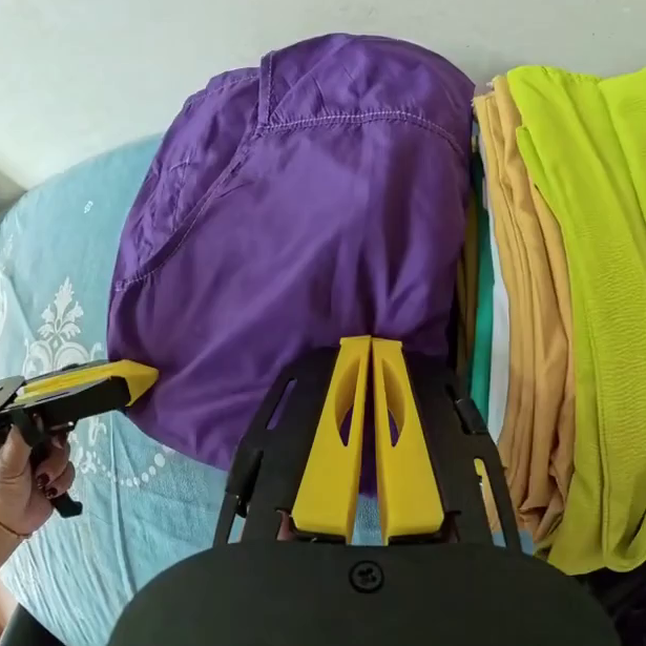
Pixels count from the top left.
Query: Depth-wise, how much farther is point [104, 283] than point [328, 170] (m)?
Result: 0.171 m
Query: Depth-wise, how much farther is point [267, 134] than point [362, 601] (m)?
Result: 0.194 m
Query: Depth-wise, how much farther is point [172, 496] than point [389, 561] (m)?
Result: 0.214 m
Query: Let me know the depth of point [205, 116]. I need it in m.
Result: 0.269 m
